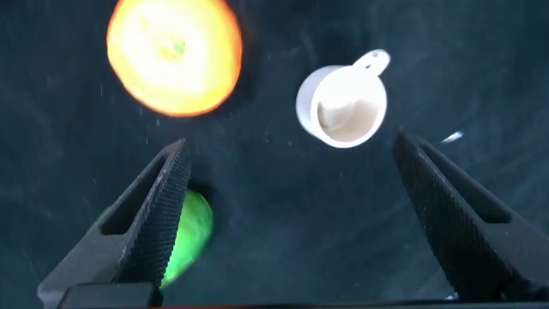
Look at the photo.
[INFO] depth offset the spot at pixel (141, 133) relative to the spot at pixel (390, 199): -6.9 cm
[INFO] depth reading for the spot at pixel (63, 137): 18.3 cm
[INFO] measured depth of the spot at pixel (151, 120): 19.3 cm
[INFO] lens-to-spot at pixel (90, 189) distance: 19.7 cm
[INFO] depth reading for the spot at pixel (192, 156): 20.6 cm
